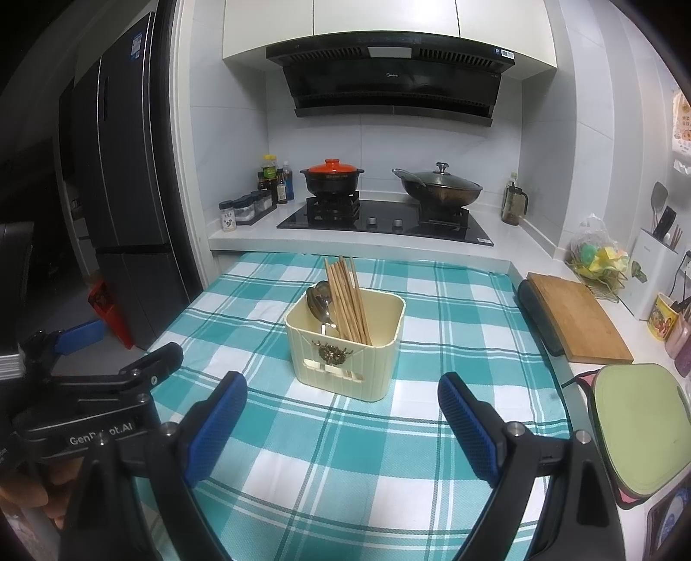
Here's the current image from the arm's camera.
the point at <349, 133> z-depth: 1089 mm.
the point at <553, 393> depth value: 356 mm.
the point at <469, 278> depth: 698 mm.
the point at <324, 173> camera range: 899 mm.
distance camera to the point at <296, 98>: 921 mm.
